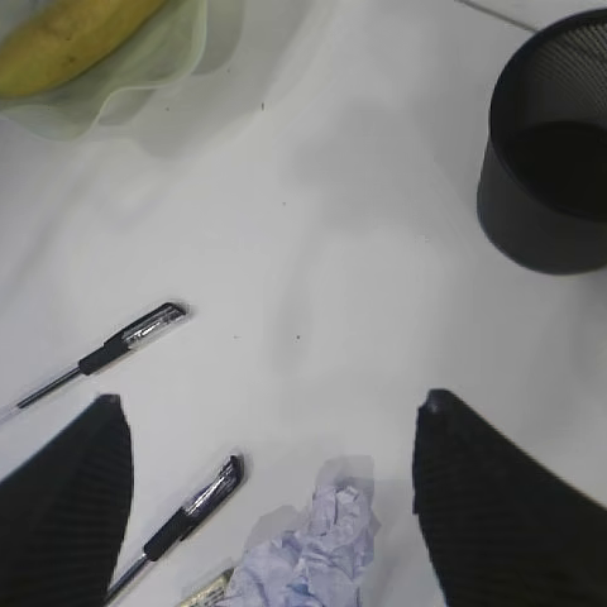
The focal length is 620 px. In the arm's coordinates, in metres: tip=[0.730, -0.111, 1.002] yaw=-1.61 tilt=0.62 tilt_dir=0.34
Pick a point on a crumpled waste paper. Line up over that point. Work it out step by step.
Crumpled waste paper: pixel (304, 557)
Going straight down, the gripper lands at: (365, 382)
Gap right in the image ≈ -0.024 m
Gap up in the image ≈ -0.072 m
Image right, in the arm's axes = (cos(yaw), sin(yaw)) = (cos(-1.61), sin(-1.61)) = (-0.039, -0.999)
Image up, in the arm's axes = (-sin(yaw), cos(yaw)) = (0.999, -0.039)
Move = gap right × image right + gap up × image up = -0.024 × (-0.039, -0.999) + (-0.072) × (0.999, -0.039) = (-0.071, 0.027) m
Target = tip + move = (0.730, -0.111) + (-0.071, 0.027) = (0.659, -0.084) m
Distance to move = √((-0.071)² + 0.027²) = 0.076 m
Lined up before moving (within 0.02 m)? 0.076 ≥ 0.02, so no
